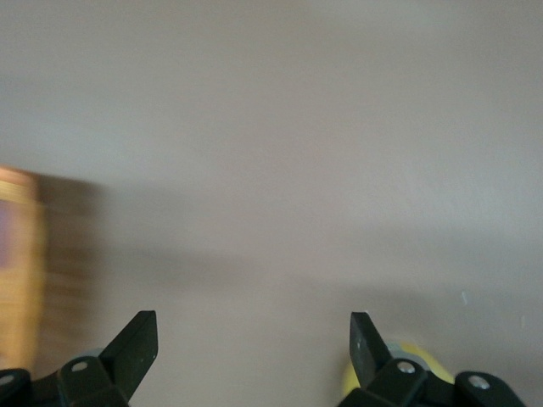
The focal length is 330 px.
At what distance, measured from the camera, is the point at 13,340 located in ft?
0.92

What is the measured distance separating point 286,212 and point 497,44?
0.883ft

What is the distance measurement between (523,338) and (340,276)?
19.6cm

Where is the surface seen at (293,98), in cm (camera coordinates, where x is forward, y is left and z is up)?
(32.9, -2.0, 10.9)

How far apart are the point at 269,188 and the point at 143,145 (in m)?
0.13

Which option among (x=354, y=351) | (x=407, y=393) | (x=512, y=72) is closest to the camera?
(x=407, y=393)

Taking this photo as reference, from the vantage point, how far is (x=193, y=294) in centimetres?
33.5

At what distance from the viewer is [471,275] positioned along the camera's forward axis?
1.085 ft

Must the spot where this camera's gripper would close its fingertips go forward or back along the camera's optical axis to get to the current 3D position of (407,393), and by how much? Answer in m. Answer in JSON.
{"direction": "back", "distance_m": 0.073}

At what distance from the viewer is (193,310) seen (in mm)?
335

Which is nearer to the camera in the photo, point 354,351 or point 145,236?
point 354,351

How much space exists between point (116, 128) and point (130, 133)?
1.5 centimetres

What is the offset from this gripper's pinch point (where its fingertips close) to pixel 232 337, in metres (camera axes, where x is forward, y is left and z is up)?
(0.172, 0.032, -0.071)

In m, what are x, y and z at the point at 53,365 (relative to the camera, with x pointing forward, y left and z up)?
(0.325, 0.220, -0.158)

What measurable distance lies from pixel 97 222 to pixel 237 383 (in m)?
0.22

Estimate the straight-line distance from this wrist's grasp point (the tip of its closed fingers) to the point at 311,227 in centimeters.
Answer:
17.9

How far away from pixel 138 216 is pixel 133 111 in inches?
4.19

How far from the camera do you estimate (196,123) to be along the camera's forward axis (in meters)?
0.33

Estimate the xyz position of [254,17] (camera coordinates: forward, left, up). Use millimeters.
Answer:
(327, 20, 190)

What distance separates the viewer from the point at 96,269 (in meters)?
0.33

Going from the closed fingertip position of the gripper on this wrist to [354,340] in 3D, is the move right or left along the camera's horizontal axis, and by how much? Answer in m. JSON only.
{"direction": "right", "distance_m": 0.045}

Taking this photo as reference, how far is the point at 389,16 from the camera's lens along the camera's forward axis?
0.33 metres

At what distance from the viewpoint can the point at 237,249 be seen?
333 millimetres

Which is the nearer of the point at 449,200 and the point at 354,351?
the point at 354,351

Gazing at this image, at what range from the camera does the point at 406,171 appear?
0.33 m

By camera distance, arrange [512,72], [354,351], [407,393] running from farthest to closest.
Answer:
[512,72], [354,351], [407,393]
